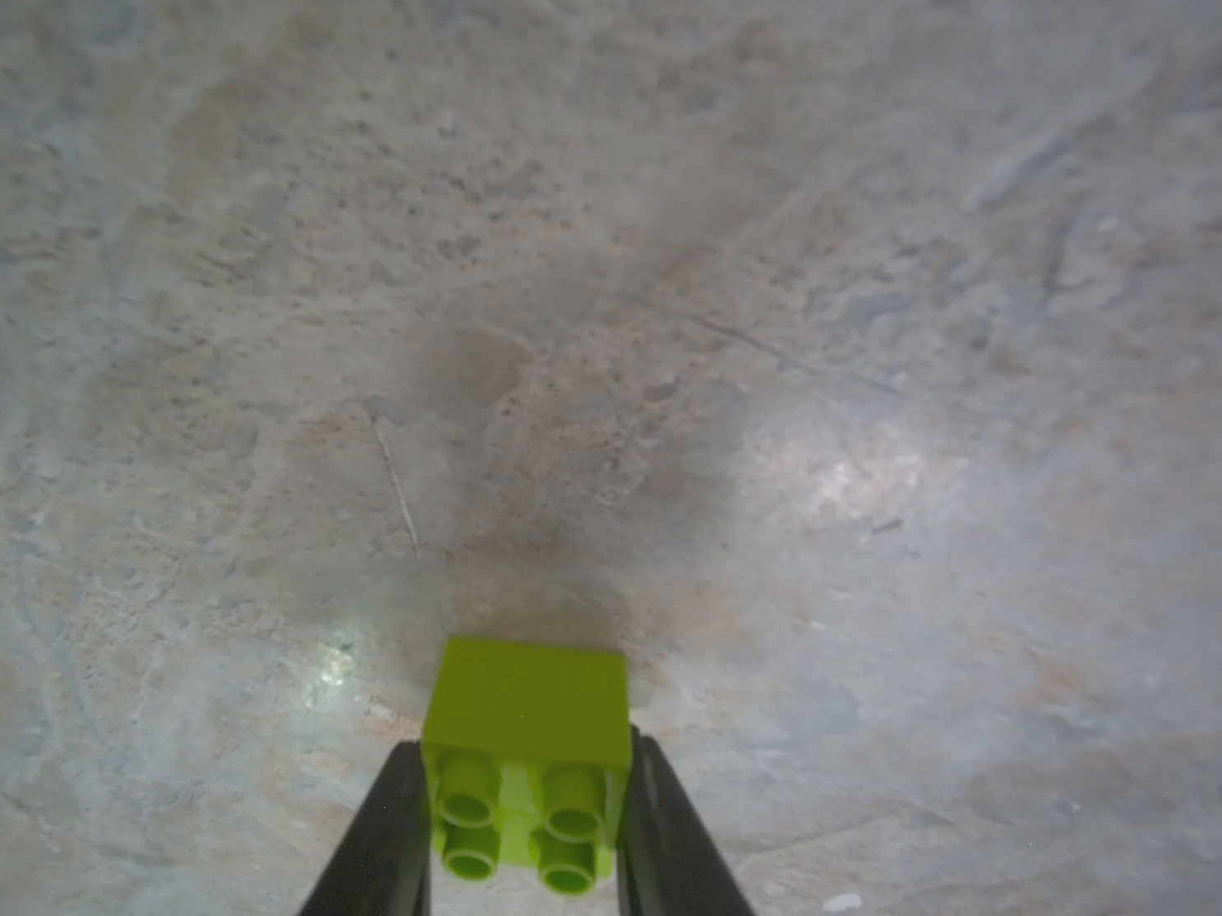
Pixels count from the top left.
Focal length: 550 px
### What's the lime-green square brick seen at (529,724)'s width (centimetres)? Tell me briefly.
The width across the lime-green square brick seen at (529,724) works out to 3.0 cm.

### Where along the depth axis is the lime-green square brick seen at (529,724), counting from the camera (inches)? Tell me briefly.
The lime-green square brick seen at (529,724) has a depth from the camera of 3.3 in.

